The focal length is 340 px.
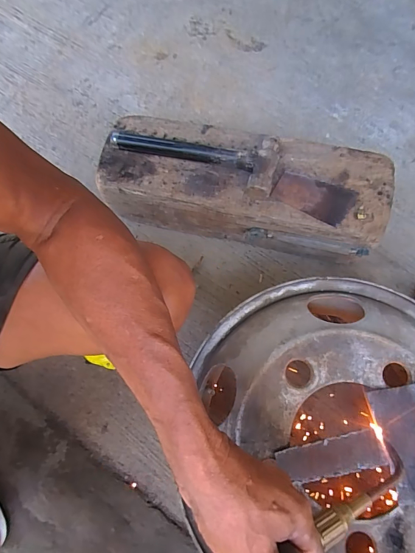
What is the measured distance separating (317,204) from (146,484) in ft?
1.784

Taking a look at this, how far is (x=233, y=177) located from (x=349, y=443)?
0.418 metres

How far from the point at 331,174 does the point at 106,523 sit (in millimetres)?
667

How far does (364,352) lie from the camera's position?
439 mm

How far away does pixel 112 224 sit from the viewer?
0.949 feet

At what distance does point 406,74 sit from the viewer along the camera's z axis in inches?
31.01

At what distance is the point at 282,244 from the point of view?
640 millimetres

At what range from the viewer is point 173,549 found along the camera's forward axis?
0.544m

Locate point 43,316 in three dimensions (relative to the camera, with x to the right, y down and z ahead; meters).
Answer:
(-0.173, 0.042, 0.361)

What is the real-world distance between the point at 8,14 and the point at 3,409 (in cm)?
91.0

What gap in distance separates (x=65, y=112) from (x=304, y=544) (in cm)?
85.8

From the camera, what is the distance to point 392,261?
0.678 m

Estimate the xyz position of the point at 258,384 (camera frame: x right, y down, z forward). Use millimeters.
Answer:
(64, 136, 428)

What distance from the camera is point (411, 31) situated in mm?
825

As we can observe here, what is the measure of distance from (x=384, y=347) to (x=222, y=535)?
314 millimetres

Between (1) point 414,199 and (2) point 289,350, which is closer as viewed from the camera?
(2) point 289,350

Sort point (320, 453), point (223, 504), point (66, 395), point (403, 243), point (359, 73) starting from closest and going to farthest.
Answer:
point (223, 504) → point (320, 453) → point (66, 395) → point (403, 243) → point (359, 73)

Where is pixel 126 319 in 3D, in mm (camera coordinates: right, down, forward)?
(-64, 34, 268)

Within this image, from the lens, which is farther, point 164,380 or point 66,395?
point 66,395

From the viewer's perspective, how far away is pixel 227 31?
82.1cm

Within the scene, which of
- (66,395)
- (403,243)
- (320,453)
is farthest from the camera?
(403,243)

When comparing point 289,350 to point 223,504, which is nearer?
point 223,504

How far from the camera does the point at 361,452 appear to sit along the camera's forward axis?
404 mm
